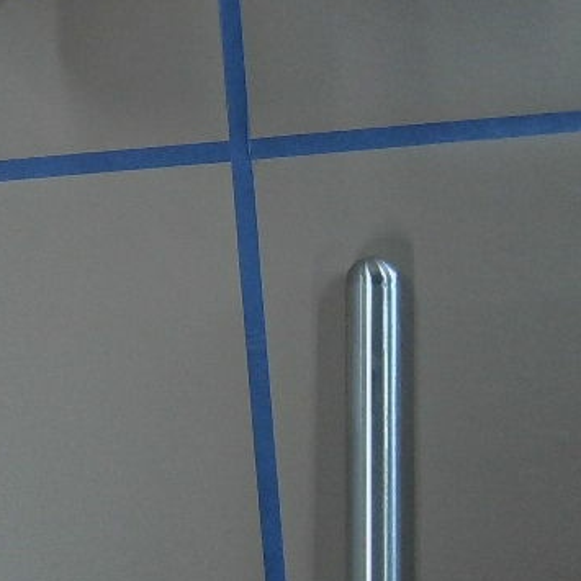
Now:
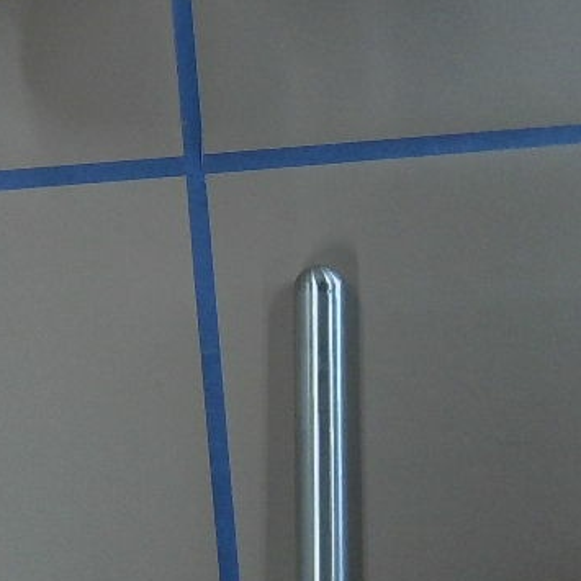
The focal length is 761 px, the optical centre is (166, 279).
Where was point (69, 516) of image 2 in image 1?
[109, 516]
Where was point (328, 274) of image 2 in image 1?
[383, 266]
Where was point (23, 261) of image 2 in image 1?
[61, 252]
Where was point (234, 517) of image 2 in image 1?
[281, 519]
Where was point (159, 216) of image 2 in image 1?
[203, 205]
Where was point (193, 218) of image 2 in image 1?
[239, 207]
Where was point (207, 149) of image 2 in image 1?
[254, 134]
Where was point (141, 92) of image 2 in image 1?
[184, 73]
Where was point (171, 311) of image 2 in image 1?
[215, 305]
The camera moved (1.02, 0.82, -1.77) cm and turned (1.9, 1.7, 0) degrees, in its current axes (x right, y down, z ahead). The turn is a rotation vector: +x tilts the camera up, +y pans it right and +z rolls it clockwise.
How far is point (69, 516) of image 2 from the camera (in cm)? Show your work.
In image 1: (109, 516)
Lens distortion: small
With the camera's turn undone = (109, 516) rotated by (-1.9, -1.7, 0) degrees = (85, 545)
Shift in y = 545 - 516 = 29 px
Pixels from centre = 545 - 279 = 266 px
Depth = (focal length * move down - pixels from centre * move ahead) / shift = (761 * 0.82 - 266 * (-1.77)) / 29 = (624.02 - (-470.82)) / 29 = 1094.84 / 29 = 37.8 cm
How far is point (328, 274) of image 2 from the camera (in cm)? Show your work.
In image 1: (383, 266)
Lens distortion: small
With the camera's turn undone = (383, 266) rotated by (-1.9, -1.7, 0) degrees = (359, 291)
Shift in x = 359 - 328 = 31 px
Pixels from centre = 359 - 166 = 193 px
Depth = (focal length * move right - pixels from centre * move ahead) / shift = (761 * 1.02 - 193 * (-1.77)) / 31 = (776.22 - (-341.61)) / 31 = 1117.83 / 31 = 36.1 cm
